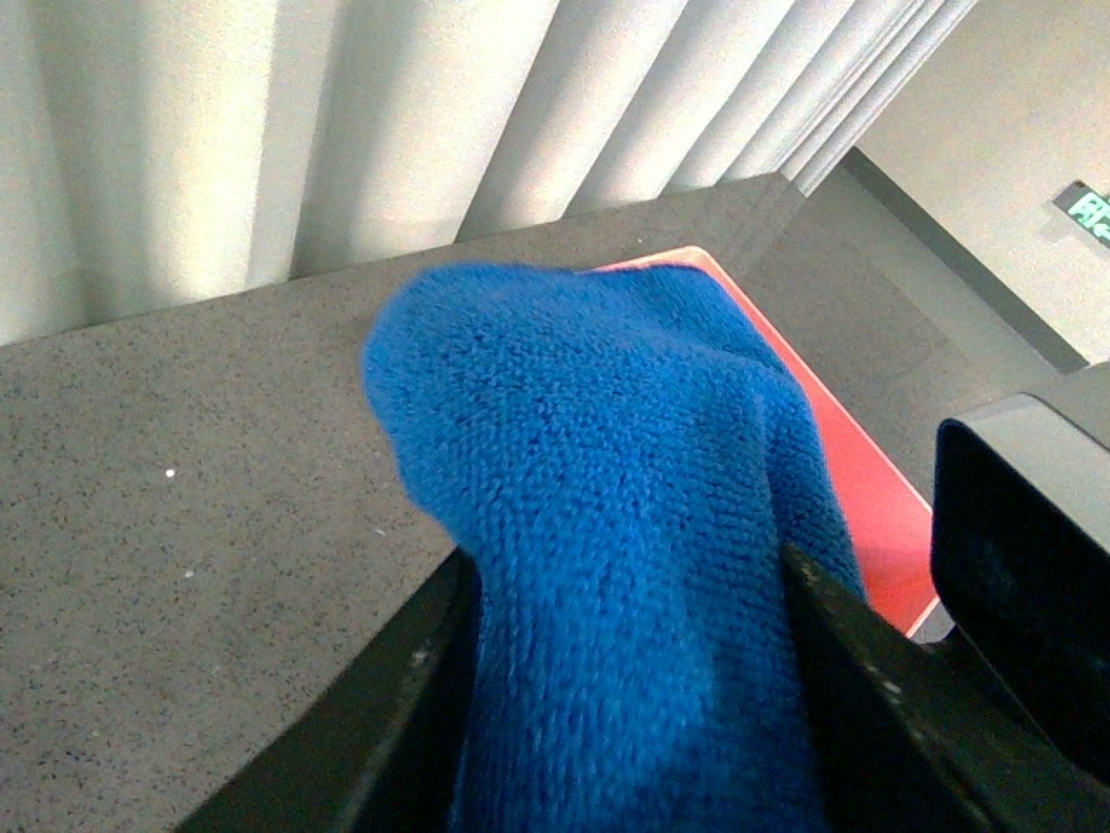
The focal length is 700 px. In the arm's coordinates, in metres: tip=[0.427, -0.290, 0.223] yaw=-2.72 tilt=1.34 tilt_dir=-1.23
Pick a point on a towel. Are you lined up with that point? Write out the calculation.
Towel: at (599, 429)
Going straight down, the gripper lands at: (614, 572)
Error right in the picture ≈ -0.009 m
Error up in the picture ≈ 0.013 m
Picture right, in the arm's axes = (cos(yaw), sin(yaw)) = (cos(-2.72), sin(-2.72)) = (-0.912, -0.409)
Picture up, in the arm's axes = (-sin(yaw), cos(yaw)) = (0.409, -0.912)
Move = error right · picture right + error up · picture up = -0.009 · (-0.912, -0.409) + 0.013 · (0.409, -0.912) = (0.014, -0.008) m
New position = tip + move = (0.427, -0.290) + (0.014, -0.008) = (0.441, -0.298) m
Distance to move = √(0.014² + (-0.008)²) = 0.016 m
Lined up (within 0.02 m)? 0.016 < 0.02, so yes
